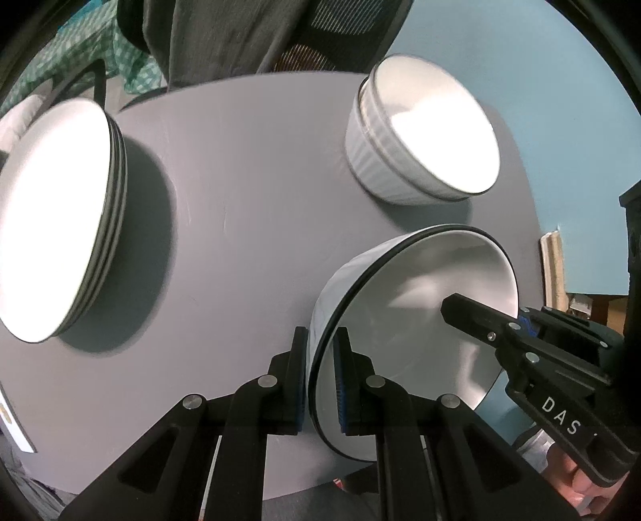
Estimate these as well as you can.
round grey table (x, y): (248, 209)
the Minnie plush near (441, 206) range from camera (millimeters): can't see any Minnie plush
